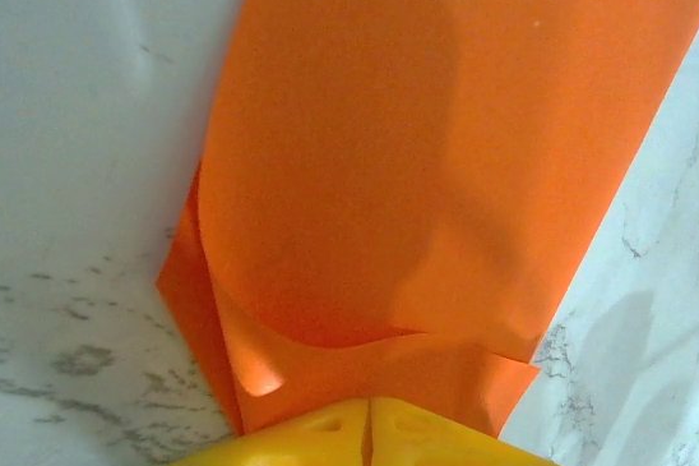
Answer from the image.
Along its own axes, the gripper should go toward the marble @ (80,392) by 33 mm to the left and 32 mm up.
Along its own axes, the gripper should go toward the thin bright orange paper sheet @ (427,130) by 9 mm to the right and 54 mm up.
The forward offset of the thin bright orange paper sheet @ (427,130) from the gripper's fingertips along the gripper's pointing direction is 8 mm.
